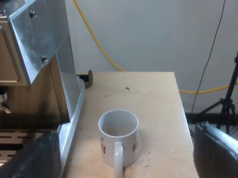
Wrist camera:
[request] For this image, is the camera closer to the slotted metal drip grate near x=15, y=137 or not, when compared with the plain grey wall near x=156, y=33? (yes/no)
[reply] yes
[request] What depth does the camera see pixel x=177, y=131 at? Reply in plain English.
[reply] That's 22 inches.
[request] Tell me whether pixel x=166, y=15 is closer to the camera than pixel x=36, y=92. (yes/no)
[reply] no
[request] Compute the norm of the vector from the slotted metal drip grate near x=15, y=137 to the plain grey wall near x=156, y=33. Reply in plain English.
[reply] Somewhere around 37 inches.
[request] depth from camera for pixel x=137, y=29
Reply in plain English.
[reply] Maybe 48 inches.
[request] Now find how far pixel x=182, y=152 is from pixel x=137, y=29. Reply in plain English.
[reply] I'd say 34 inches.
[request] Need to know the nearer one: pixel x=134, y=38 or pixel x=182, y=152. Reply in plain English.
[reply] The nearer one is pixel x=182, y=152.
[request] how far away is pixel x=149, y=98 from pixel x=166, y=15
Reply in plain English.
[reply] About 26 inches, straight-line.
